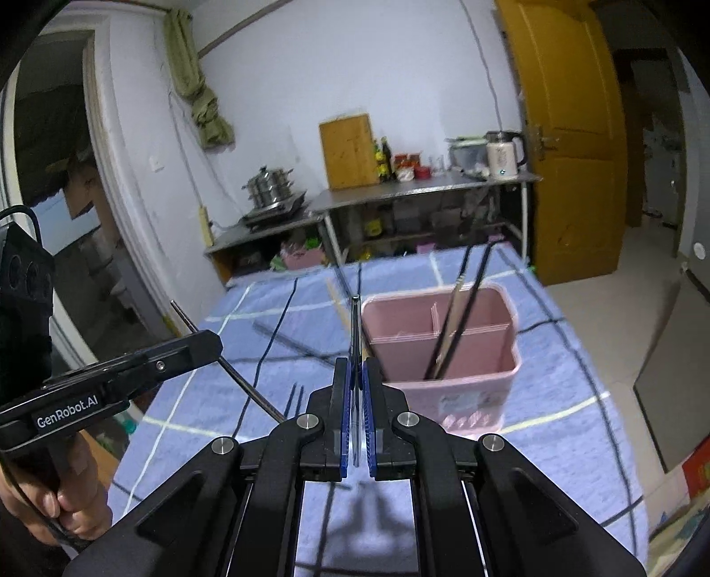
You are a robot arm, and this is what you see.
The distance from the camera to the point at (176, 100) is 109.3 centimetres.
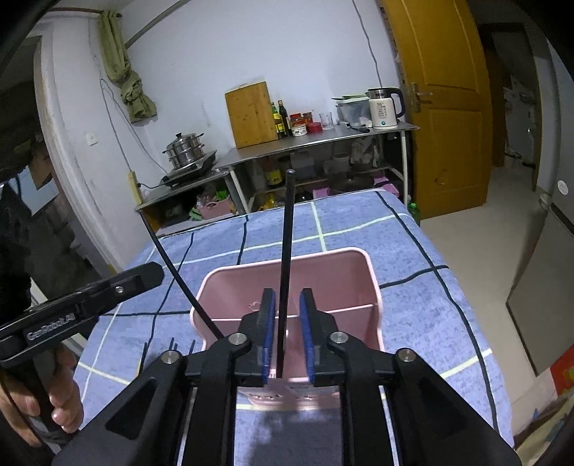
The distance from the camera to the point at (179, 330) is 32.5 centimetres.
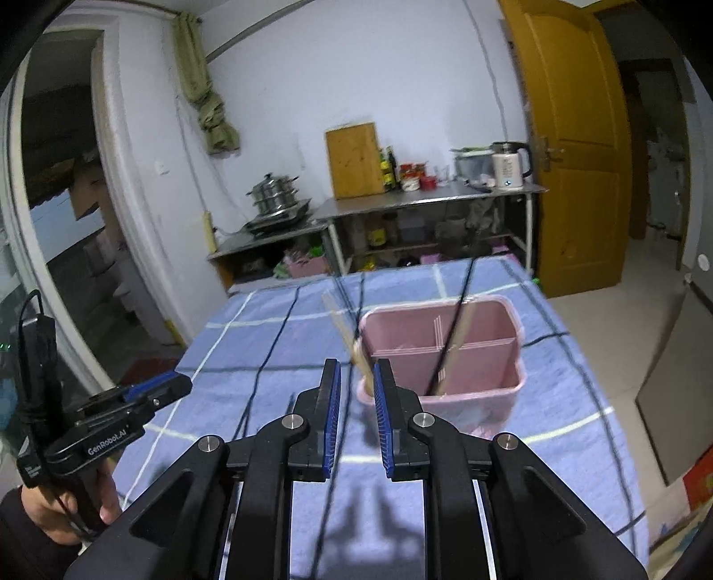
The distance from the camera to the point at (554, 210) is 112.7 centimetres.
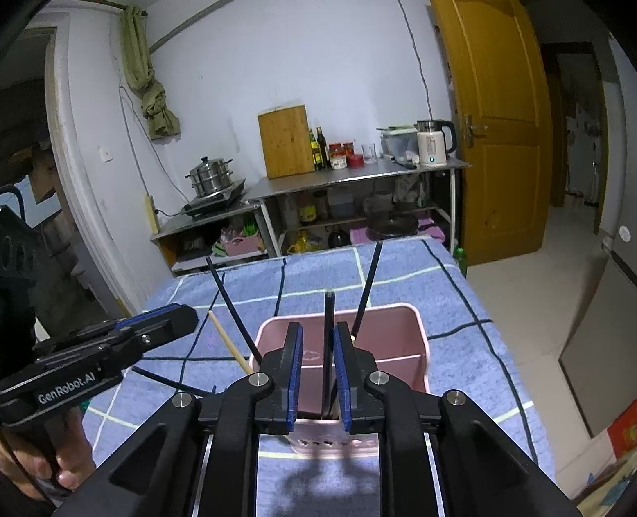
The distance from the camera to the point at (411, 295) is 41.6 centimetres.
